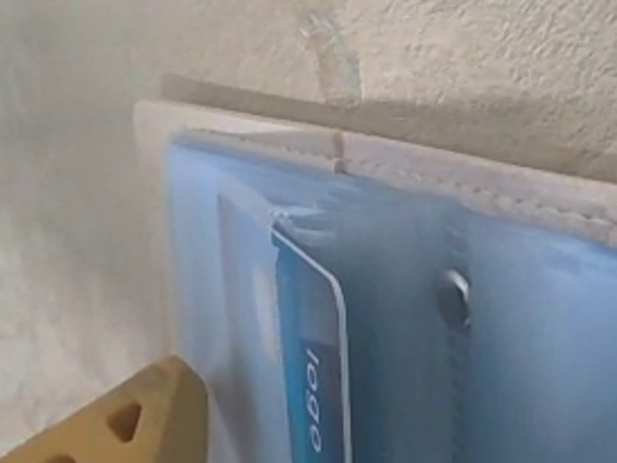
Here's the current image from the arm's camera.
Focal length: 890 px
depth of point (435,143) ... 102 millimeters
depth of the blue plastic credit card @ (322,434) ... 110 millimeters
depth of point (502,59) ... 91 millimeters
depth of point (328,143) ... 119 millimeters
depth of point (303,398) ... 111 millimeters
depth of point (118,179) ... 192 millimeters
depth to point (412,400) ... 106 millimeters
